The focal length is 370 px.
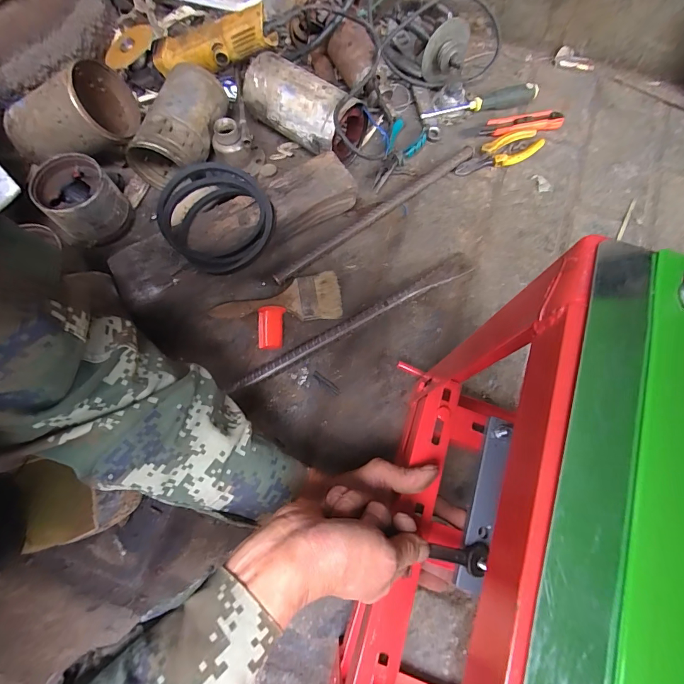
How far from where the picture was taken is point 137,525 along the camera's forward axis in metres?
0.462

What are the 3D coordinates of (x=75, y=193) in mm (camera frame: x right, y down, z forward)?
(-400, -223, 558)

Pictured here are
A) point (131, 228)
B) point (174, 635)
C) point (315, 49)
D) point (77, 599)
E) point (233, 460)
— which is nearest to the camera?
point (174, 635)

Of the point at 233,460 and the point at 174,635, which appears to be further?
the point at 233,460

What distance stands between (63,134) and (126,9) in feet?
1.467

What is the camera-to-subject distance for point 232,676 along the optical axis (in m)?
0.215

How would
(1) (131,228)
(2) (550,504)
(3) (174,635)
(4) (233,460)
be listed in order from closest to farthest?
(2) (550,504) < (3) (174,635) < (4) (233,460) < (1) (131,228)

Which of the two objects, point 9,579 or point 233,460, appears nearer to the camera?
point 233,460

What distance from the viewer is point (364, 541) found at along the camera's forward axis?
0.863 ft

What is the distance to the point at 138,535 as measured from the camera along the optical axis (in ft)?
1.512

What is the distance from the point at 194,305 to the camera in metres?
0.548

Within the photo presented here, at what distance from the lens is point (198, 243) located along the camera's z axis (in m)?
0.517

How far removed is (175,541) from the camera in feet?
1.513

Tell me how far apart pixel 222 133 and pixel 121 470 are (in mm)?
516

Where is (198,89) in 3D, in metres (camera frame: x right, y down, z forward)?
(-0.224, -0.395, 0.583)

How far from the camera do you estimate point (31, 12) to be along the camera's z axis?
0.605 metres

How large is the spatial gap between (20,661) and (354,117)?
2.711 ft

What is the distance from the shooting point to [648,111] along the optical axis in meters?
0.687

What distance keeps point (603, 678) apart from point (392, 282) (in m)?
0.495

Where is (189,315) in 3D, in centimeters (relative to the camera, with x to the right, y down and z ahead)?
(-22.2, -3.9, 54.0)

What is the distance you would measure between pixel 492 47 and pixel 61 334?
888 millimetres

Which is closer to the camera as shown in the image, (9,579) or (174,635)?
(174,635)

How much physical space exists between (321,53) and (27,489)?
2.616 ft
